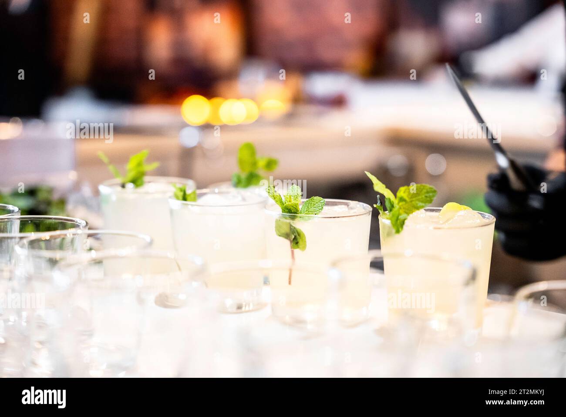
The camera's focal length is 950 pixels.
1. how wide would u say the empty drinking glass at <126, 307> is
(in mm) A rough figure will do. Answer in a sentence.
Edge to edge, the empty drinking glass at <126, 307> spans 91 millimeters.
2. How long do you think the ice cube at <220, 199> is? (in mm) A rough figure will do. Answer in a sentence.
Judging from the image, the ice cube at <220, 199> is about 38 millimeters long.
3. Tell me how far into the scene the empty drinking glass at <126, 307> sits, measured from the camera. (in mm) A rough figure will do. Answer in a sentence.
Along the camera's viewing axis, the empty drinking glass at <126, 307> is 600 millimeters out.
4. longest dimension the green garnish at <296, 213>
(in mm) A rough figure will do. Answer in a sentence.
Based on the photo, the length of the green garnish at <296, 213> is estimated at 74 millimeters.
